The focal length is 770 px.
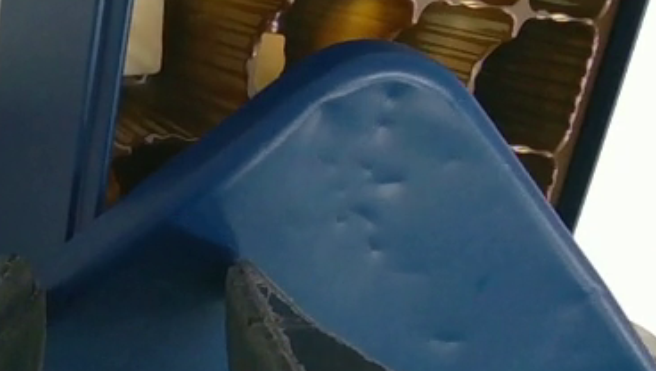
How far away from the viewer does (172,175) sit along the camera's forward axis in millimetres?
147

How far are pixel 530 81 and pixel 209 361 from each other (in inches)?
6.00

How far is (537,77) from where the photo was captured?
26.2cm

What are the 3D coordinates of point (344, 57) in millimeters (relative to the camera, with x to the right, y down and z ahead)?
(3, -24, 152)

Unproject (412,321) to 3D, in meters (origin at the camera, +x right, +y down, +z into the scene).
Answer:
(0.017, 0.029, 0.175)

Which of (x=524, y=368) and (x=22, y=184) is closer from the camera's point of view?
(x=22, y=184)

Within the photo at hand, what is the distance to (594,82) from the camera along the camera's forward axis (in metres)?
0.267

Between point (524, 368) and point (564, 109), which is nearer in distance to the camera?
point (524, 368)

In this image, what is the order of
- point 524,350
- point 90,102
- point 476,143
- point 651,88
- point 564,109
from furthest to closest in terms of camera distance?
point 651,88, point 564,109, point 524,350, point 476,143, point 90,102

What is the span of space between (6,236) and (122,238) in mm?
53

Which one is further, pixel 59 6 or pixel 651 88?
pixel 651 88

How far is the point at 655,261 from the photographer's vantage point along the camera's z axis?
18.90 inches

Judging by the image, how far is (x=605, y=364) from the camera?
0.210 m

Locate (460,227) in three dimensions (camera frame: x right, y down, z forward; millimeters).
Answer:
(27, 9, 172)

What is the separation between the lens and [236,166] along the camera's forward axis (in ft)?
0.471

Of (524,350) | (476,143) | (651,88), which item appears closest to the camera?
(476,143)

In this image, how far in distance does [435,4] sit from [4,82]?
0.122m

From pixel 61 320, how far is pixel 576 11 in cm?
18.8

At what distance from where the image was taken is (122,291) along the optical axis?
0.143 m

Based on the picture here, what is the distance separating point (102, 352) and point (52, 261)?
20 mm

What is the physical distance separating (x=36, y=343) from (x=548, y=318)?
12.0 cm

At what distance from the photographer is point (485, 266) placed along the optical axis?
0.588 ft

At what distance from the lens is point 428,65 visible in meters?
0.158
